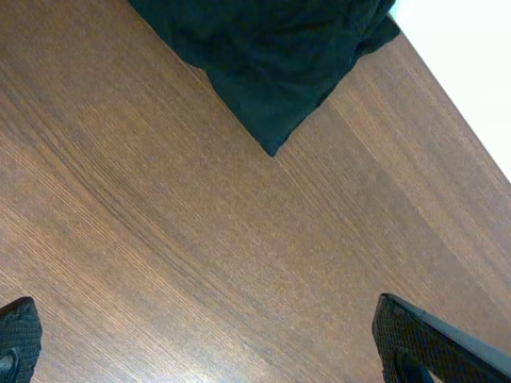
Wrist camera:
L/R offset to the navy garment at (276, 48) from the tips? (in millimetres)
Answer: right: 66 mm
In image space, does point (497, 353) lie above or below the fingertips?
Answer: below
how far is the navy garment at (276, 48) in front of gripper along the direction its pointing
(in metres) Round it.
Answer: 0.31 m
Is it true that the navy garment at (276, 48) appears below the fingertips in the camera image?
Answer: no
